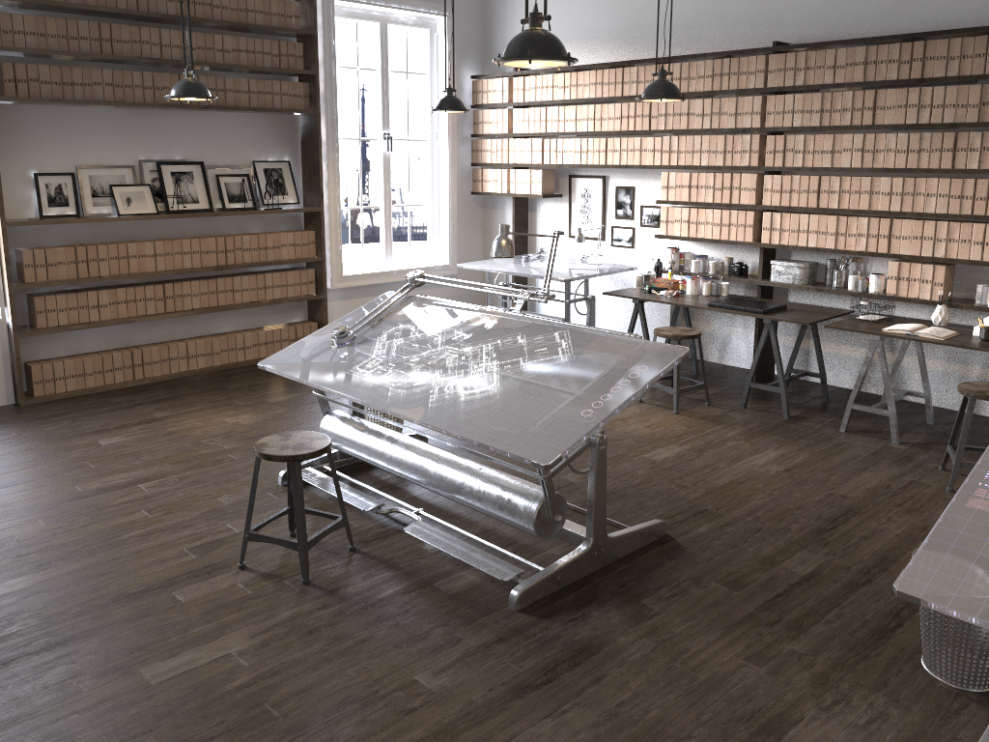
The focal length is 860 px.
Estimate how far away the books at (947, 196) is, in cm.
534.8
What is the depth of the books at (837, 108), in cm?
575.8
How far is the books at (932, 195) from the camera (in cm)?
540.1
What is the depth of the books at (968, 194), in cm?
525.4
